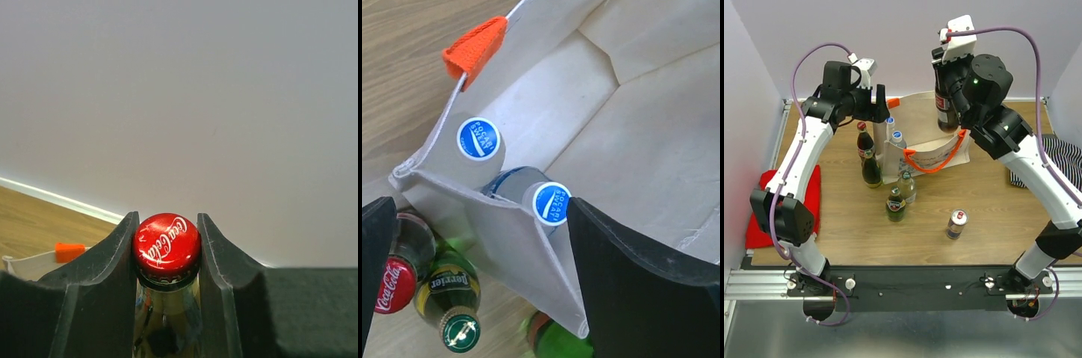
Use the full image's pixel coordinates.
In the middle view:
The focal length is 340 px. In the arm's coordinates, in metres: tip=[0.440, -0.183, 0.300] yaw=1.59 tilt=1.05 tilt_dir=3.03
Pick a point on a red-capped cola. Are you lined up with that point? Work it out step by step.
Red-capped cola: at (398, 274)
Spot straight below the gripper: (471, 205)
Offset right in the image: about -0.034 m
Offset up in the image: about -0.034 m
Image right, in the arm's axes = (cos(yaw), sin(yaw)) = (cos(1.59), sin(1.59)) = (-0.019, 1.000)
Image up, in the arm's axes = (-sin(yaw), cos(yaw)) = (-1.000, -0.019)
Move = offset right * image right + offset up * image up = -0.034 * (-0.019, 1.000) + (-0.034) * (-1.000, -0.019) = (0.035, -0.033) m
New position = tip + move = (0.440, -0.183) + (0.035, -0.033) = (0.475, -0.216) m
Length of the move = sqrt(0.035^2 + (-0.033)^2) = 0.048 m
Lined up (within 0.02 m)? 0.048 >= 0.02, so no
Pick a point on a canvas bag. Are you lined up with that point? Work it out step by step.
Canvas bag: at (633, 147)
Spot straight below the gripper: (471, 205)
Offset right in the image: about 0.208 m
Offset up in the image: about 0.071 m
Image right, in the arm's axes = (cos(yaw), sin(yaw)) = (cos(1.59), sin(1.59)) = (-0.019, 1.000)
Image up, in the arm's axes = (-sin(yaw), cos(yaw)) = (-1.000, -0.019)
Move = offset right * image right + offset up * image up = 0.208 * (-0.019, 1.000) + 0.071 * (-1.000, -0.019) = (-0.075, 0.207) m
New position = tip + move = (0.440, -0.183) + (-0.075, 0.207) = (0.365, 0.024) m
Length of the move = sqrt((-0.075)^2 + 0.207^2) = 0.220 m
Lined up (within 0.02 m)? 0.220 >= 0.02, so no
